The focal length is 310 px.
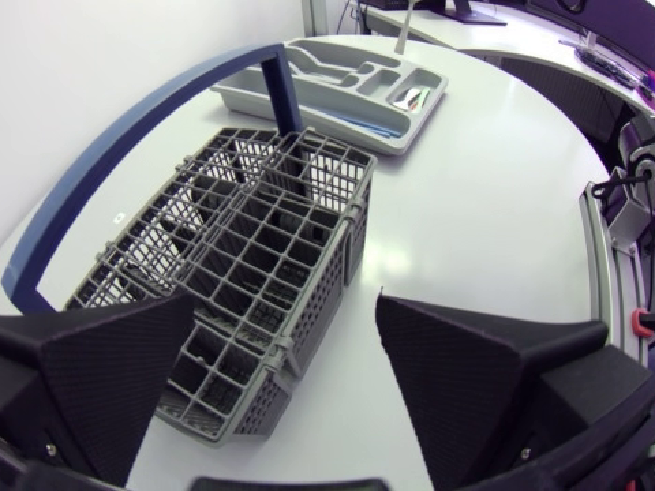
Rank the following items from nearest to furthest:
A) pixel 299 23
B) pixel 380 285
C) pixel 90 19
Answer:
pixel 380 285 < pixel 90 19 < pixel 299 23

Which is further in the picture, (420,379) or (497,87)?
(497,87)

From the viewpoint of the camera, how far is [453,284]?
29.5cm

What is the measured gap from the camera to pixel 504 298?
0.28 m

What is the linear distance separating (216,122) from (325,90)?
0.20m

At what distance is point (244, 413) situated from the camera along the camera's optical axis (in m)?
0.13

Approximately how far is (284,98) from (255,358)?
0.556 ft

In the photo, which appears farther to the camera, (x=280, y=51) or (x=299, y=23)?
(x=299, y=23)

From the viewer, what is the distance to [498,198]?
361mm

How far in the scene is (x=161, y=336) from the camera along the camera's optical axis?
0.08 m

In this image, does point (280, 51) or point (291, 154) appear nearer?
point (280, 51)

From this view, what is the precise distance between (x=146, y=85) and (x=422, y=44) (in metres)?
0.74

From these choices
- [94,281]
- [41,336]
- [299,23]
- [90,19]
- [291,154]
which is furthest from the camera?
[299,23]

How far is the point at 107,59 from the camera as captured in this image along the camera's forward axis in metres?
0.44

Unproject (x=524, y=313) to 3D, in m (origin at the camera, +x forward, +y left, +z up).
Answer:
(0.270, -0.207, -0.073)

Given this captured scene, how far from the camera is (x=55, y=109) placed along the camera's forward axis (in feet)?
1.24

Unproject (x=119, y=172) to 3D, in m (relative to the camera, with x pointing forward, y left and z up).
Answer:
(0.425, 0.348, 0.120)

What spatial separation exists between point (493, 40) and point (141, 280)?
3.950 feet

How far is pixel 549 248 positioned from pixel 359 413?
29.0cm

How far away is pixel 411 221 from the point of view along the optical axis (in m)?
0.34

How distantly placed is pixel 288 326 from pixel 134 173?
1.390ft

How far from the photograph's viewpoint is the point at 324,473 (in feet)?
0.65

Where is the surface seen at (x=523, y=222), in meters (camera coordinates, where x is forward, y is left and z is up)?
(0.336, -0.250, 0.023)
